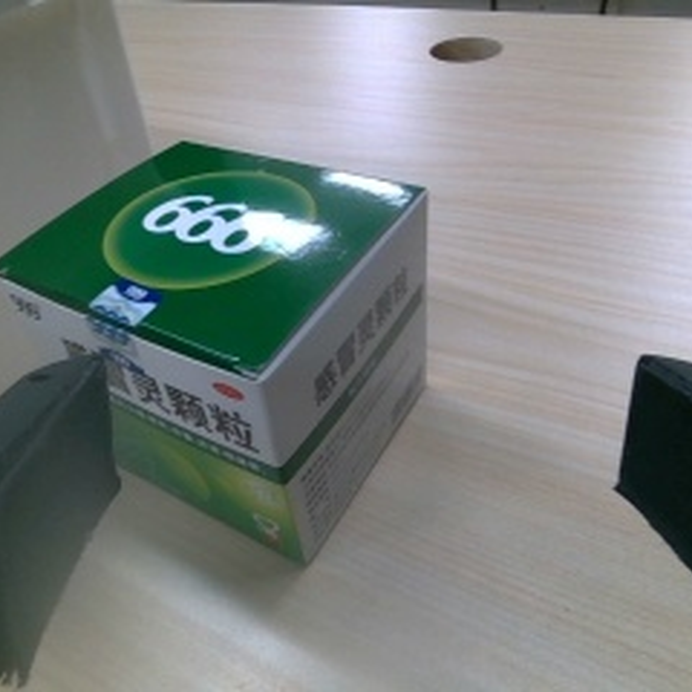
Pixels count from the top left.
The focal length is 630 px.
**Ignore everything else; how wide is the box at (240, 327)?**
about 11.8 centimetres

